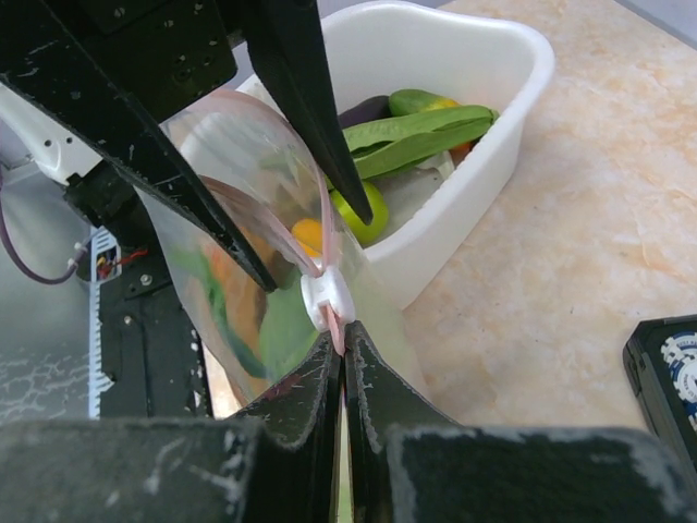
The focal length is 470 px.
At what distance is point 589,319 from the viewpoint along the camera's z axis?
1.415 feet

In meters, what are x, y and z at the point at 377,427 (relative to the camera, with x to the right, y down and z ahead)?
(0.004, 0.025, 0.072)

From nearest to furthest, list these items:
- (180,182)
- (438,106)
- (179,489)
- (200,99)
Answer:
(179,489)
(180,182)
(200,99)
(438,106)

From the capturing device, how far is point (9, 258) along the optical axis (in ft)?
2.23

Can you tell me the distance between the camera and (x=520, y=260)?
48.4 cm

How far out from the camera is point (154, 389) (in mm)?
499

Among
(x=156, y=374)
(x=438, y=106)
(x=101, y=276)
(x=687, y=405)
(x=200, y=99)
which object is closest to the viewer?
(x=200, y=99)

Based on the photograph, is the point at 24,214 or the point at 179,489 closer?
the point at 179,489

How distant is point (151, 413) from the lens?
48.4 centimetres

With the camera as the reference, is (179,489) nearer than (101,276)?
Yes

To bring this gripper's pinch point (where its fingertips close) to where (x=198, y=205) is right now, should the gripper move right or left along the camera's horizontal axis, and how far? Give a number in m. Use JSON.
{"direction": "left", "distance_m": 0.044}

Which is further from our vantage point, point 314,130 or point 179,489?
point 314,130

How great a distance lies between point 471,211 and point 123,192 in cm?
38.9

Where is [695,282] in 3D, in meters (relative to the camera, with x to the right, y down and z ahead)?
(0.322, 0.020, 0.427)

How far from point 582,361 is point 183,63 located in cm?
39.7

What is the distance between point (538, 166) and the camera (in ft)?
1.80

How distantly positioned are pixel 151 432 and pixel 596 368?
0.45 meters

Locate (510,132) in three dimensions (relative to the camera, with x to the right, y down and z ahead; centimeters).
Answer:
(13.4, -10.7, 38.9)

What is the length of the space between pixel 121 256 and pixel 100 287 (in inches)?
1.84

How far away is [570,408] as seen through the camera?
39.3cm

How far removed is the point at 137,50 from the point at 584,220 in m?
0.47

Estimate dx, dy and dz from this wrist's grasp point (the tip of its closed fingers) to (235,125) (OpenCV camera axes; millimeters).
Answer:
(-41, -73, 29)

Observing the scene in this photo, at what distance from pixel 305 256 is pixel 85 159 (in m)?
0.45

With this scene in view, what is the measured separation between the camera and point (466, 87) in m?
0.55

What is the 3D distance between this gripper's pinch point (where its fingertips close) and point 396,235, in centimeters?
21.1

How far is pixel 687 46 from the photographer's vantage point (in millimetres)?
601

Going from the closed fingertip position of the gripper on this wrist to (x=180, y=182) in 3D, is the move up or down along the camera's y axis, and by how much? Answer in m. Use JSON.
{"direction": "up", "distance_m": 0.044}
